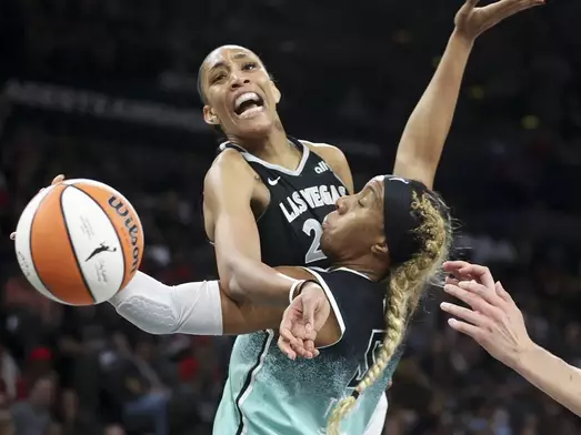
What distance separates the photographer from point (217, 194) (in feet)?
11.6

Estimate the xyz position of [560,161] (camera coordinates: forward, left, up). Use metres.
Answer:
(10.96, -2.66, 0.55)

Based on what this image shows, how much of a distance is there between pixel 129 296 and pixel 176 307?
0.50 ft

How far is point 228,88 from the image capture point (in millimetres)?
3772

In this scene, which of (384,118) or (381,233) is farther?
(384,118)

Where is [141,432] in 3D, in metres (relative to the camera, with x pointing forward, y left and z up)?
(6.95, 0.92, -1.34)

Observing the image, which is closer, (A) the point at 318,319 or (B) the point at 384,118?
(A) the point at 318,319

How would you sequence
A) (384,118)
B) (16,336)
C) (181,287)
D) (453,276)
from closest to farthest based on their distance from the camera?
(453,276), (181,287), (16,336), (384,118)

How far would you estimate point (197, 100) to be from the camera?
31.7 ft

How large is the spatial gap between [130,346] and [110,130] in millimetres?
2448

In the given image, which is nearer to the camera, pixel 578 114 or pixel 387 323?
pixel 387 323

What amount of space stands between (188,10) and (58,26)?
4.83ft

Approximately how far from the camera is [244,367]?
11.7 ft

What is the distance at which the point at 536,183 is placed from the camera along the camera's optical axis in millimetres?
10806

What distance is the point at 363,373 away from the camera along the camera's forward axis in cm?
336

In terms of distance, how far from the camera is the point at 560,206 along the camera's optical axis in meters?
10.8

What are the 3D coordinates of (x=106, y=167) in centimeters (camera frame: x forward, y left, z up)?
(896, 148, 40)

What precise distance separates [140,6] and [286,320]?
772cm

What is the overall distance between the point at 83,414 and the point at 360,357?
3.77 m

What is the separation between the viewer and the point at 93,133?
30.1ft

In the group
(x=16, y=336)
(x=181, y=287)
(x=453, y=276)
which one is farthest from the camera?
(x=16, y=336)

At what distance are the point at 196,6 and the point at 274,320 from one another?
7338 mm

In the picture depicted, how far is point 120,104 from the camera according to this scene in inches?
366
